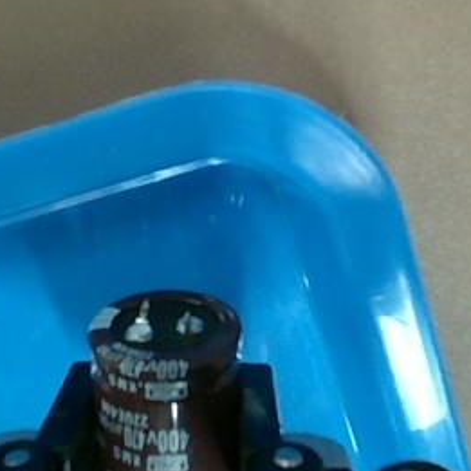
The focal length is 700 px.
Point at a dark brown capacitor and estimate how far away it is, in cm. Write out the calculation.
Position in the image: (165, 401)
Edge pixels: (98, 425), (239, 425)
Size in pixels = 239 − 98 = 141 px
Real size ≈ 2.7 cm
Depth = focal length × real size / size in pixels = 700 × 2.7 / 141 = 13.4 cm
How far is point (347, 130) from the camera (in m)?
0.12
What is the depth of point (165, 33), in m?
0.15
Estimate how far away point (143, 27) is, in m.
0.15
